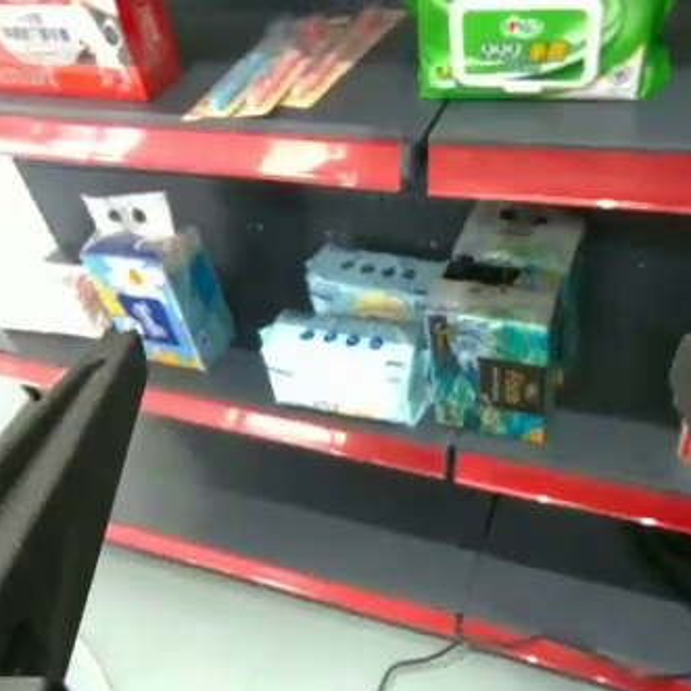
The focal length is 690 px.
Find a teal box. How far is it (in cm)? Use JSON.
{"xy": [157, 272], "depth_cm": 93.7}
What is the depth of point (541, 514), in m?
1.216
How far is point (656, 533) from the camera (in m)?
1.145
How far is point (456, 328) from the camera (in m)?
0.742
